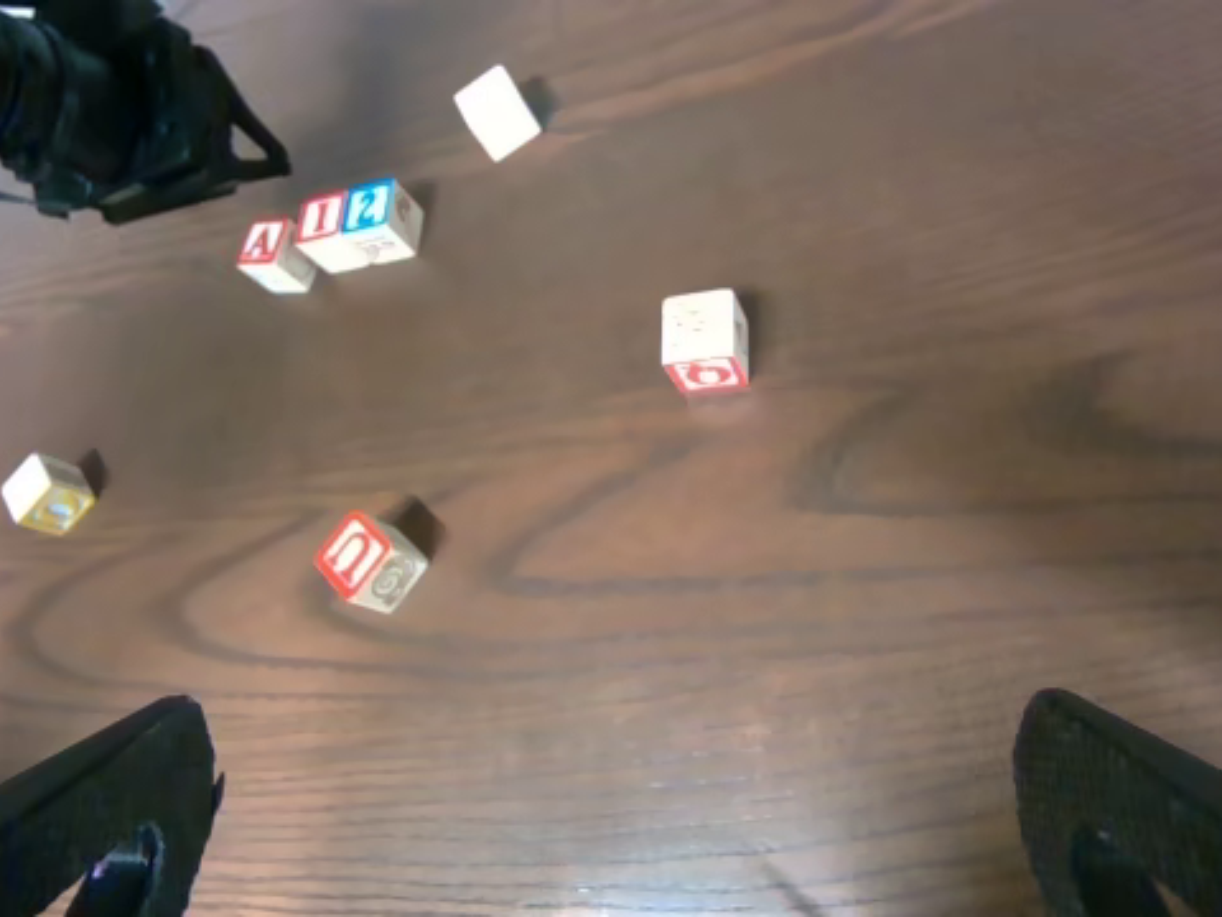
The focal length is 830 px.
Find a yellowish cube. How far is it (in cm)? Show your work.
Location: (44, 492)
Endpoints: (20, 467), (76, 523)
Span in the image = √((76 - 20)² + (523 - 467)²) = 79 px
Physical span ≈ 4.2 cm
Distance = focal length × physical span / span in the image = 830 × 4.2 / 79 = 44.1 cm
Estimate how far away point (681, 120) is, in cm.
40.9
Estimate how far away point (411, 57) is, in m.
0.506
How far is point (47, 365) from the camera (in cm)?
53.6
